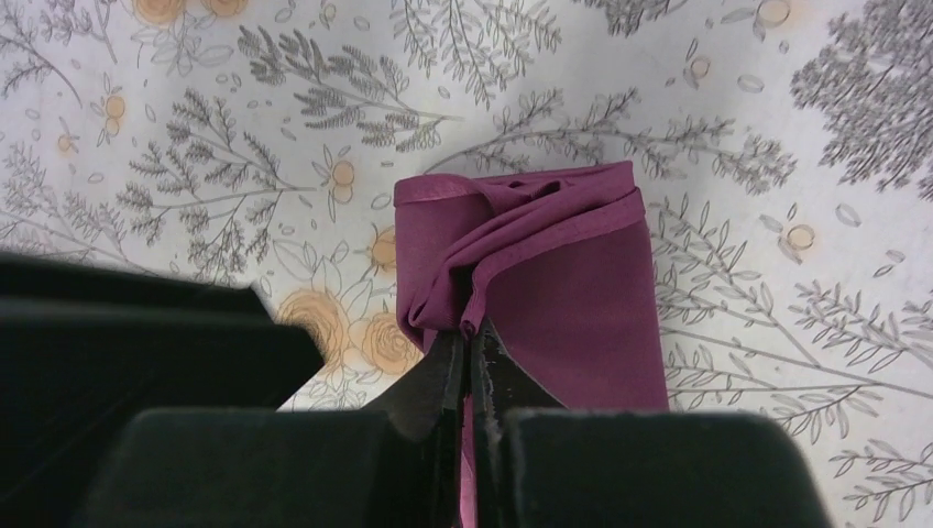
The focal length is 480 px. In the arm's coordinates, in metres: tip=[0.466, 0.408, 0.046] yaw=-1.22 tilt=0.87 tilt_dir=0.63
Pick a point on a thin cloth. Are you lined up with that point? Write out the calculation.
Thin cloth: at (523, 246)
Where the gripper would land if lowered vertically: (500, 312)
Error right in the image ≈ 0.018 m
Error up in the image ≈ 0.025 m
Image right, in the arm's axes = (cos(yaw), sin(yaw)) = (cos(-1.22), sin(-1.22)) = (0.344, -0.939)
Image up, in the arm's axes = (-sin(yaw), cos(yaw)) = (0.939, 0.344)
Move = error right × image right + error up × image up = 0.018 × (0.344, -0.939) + 0.025 × (0.939, 0.344) = (0.030, -0.008) m
Target = tip + move = (0.466, 0.408) + (0.030, -0.008) = (0.496, 0.400) m
Length of the move = √(0.030² + (-0.008)²) = 0.031 m
Lined up (within 0.02 m)? 0.031 ≥ 0.02, so no
